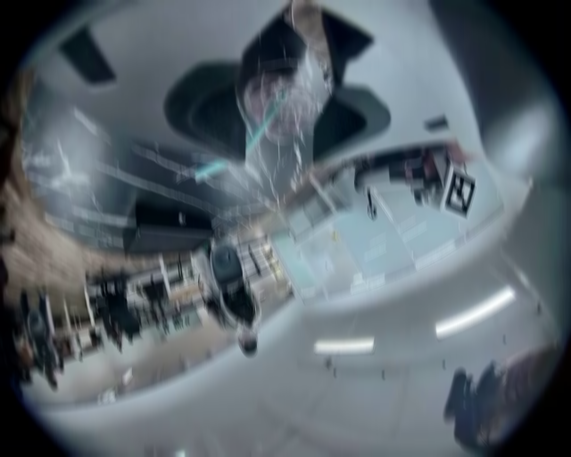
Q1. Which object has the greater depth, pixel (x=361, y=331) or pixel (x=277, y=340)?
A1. Pixel (x=277, y=340).

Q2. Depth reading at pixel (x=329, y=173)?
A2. 2.34 m.

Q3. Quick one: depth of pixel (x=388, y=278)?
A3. 2.31 m.

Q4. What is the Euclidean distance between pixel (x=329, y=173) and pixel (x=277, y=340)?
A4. 4.23 m.

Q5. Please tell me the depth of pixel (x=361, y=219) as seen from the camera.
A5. 2.52 m.

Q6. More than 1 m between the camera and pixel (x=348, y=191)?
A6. Yes.

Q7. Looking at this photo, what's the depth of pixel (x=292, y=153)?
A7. 0.37 m.

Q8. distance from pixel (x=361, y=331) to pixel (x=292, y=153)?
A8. 4.12 m.

